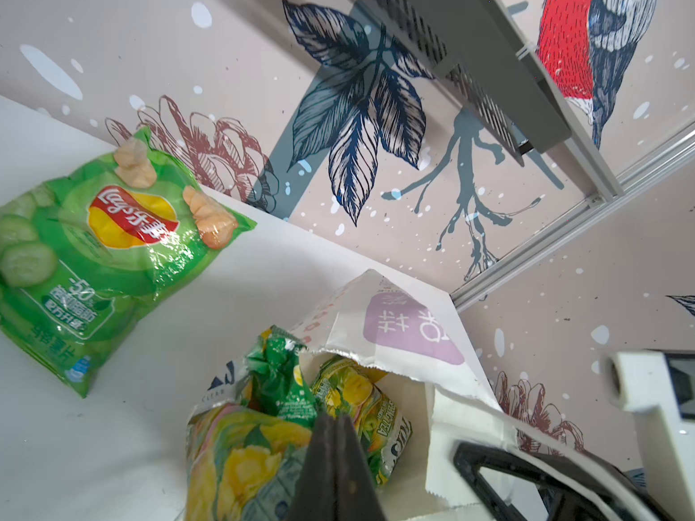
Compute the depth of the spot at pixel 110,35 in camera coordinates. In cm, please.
34.2 cm
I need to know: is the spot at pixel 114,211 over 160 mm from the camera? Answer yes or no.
Yes
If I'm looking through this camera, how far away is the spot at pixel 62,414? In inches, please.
9.1 in
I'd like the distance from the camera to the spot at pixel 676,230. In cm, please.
59.5 cm
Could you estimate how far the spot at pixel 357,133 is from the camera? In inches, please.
19.8 in
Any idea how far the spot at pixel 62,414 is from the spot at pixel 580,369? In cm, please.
82.2 cm
